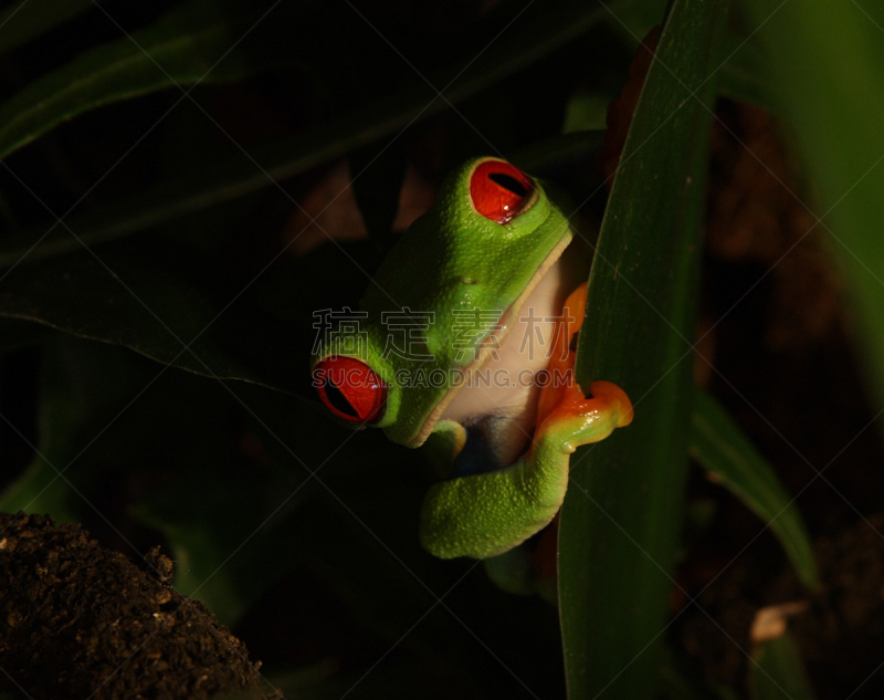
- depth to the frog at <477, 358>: 2.4 inches
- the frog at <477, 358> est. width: 0.9 inches
